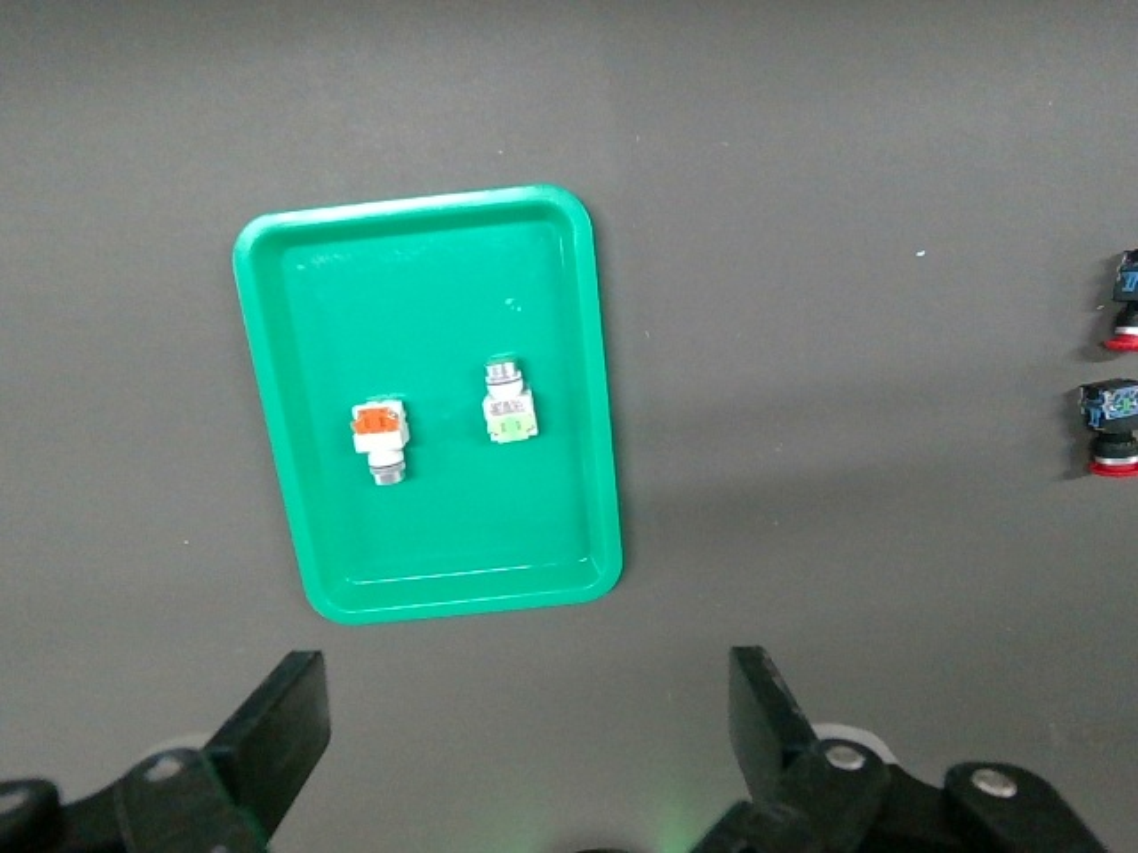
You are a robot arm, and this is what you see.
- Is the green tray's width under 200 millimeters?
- No
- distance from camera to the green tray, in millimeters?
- Approximately 535 millimeters
